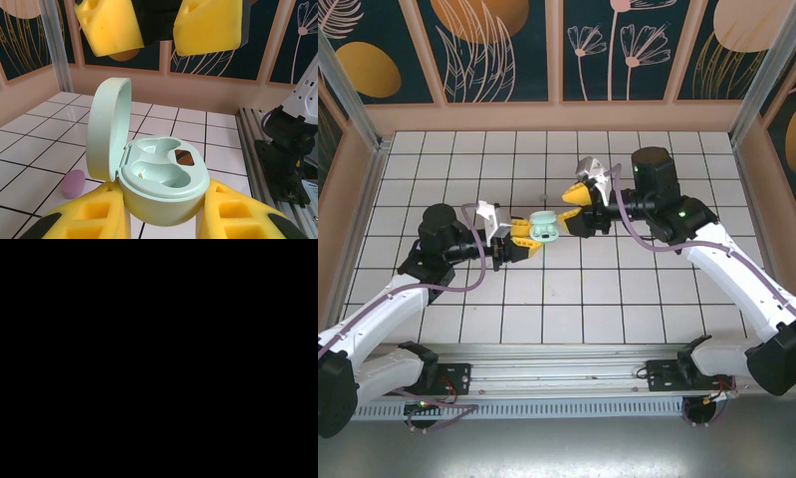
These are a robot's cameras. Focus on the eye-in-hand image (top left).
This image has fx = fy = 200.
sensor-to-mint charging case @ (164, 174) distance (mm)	88
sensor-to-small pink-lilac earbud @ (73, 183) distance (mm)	388
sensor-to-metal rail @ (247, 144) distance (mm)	551
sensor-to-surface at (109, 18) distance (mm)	123
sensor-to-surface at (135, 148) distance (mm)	99
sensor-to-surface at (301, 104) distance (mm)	369
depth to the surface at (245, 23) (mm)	103
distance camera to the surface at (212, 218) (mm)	61
